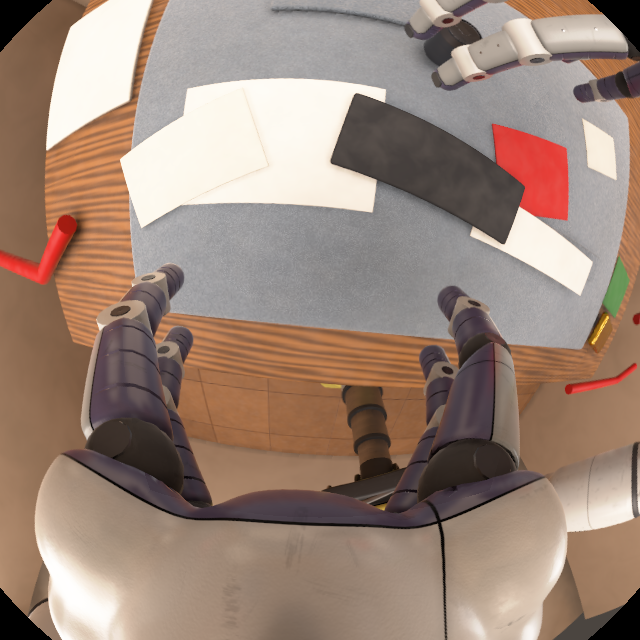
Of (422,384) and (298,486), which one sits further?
(298,486)

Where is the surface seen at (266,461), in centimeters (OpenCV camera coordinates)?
(-41.8, 110.6, 172.2)

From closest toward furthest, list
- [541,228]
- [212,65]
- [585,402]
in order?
[212,65]
[541,228]
[585,402]

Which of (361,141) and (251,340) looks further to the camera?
(251,340)

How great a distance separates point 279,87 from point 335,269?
11.68 inches

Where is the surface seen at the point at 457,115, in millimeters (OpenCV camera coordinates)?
(213, -317, 257)

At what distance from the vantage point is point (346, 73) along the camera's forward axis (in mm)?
236

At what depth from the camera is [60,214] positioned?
0.32m

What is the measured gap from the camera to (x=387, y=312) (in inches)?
16.36

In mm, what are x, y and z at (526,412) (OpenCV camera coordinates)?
(1942, 870, 1689)

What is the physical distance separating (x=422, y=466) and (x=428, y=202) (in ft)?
1.17

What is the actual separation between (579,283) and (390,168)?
1.698ft

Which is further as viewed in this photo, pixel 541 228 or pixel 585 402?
pixel 585 402

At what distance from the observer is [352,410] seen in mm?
867

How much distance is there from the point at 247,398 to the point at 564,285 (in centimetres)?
164.6

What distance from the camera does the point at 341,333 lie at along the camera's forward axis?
466 millimetres

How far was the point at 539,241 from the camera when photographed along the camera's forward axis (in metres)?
0.33

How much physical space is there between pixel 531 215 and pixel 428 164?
230 millimetres

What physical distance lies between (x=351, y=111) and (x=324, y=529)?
0.39m

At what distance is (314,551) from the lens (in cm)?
2.4

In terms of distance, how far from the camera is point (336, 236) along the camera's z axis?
1.170 feet

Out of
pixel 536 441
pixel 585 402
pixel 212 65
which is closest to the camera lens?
pixel 212 65

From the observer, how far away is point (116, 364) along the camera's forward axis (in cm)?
6.4
